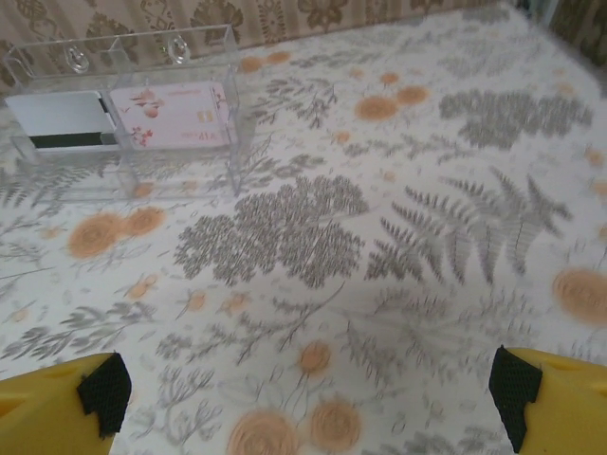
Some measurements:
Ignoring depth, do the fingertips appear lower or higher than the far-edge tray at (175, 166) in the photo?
lower

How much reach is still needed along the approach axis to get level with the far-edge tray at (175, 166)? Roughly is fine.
27 centimetres

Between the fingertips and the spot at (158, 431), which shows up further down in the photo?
the spot at (158, 431)

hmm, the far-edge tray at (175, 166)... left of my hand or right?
left

